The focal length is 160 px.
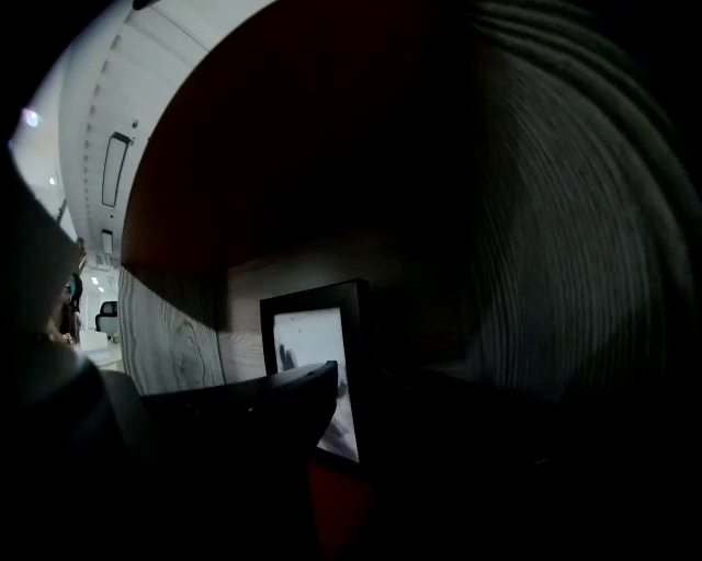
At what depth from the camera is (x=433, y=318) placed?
110 mm

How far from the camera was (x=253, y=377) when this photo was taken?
0.167 m

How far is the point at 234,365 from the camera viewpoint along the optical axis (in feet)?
0.596

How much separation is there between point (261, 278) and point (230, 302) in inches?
2.75

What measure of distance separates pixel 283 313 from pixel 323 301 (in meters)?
0.038

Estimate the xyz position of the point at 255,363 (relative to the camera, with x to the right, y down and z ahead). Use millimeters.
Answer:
(-114, 96, 167)

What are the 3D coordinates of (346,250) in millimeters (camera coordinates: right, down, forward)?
(-5, -26, 137)

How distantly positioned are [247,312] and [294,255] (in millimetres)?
94

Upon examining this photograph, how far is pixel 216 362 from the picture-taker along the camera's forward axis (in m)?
0.187

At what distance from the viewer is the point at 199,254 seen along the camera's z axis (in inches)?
5.07

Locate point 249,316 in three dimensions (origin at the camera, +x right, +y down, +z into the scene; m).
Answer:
(-0.120, 0.041, 0.174)

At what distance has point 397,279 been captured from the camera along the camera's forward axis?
0.397 ft

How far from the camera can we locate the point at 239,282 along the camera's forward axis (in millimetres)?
184

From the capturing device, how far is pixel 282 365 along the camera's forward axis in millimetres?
123

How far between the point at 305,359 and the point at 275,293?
0.077 meters

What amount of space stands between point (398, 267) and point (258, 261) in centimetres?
15.1

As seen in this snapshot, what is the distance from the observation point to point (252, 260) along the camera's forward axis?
0.175 m
